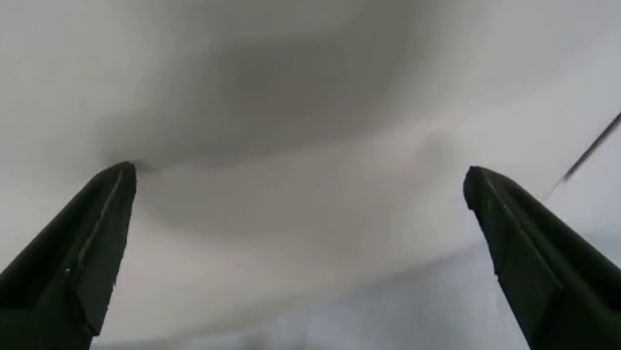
### Estimate the distance between the camera and the spot at (465, 329). [inches]
24.5

### Straight-line distance, the spot at (420, 326) to the spot at (381, 338)? [inches]
2.3

### Need depth of the spot at (574, 47) from the camera. [inches]
7.8

### Quick one: depth of the spot at (381, 338)? [inches]
25.5

### How far off is the spot at (420, 326) from whoever took this picture? [inches]
25.2

